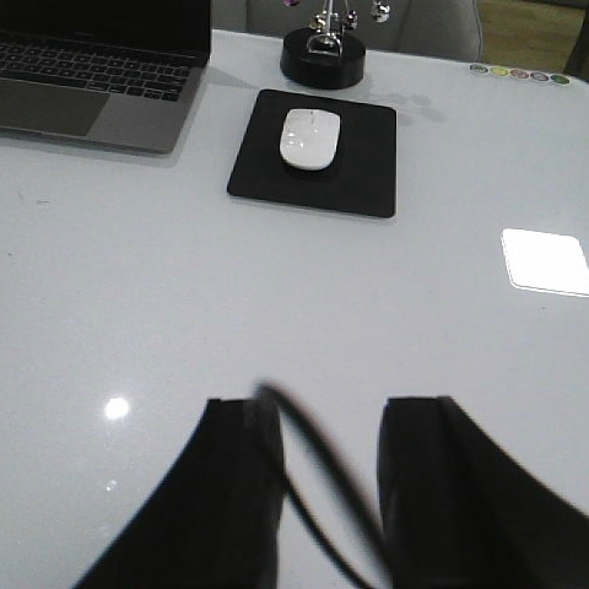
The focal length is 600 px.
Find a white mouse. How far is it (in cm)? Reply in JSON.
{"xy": [311, 129], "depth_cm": 62.6}
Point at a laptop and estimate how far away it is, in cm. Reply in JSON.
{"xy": [103, 73], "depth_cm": 68.3}
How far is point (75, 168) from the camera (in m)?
0.576
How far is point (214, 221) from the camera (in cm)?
54.7
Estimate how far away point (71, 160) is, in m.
0.584
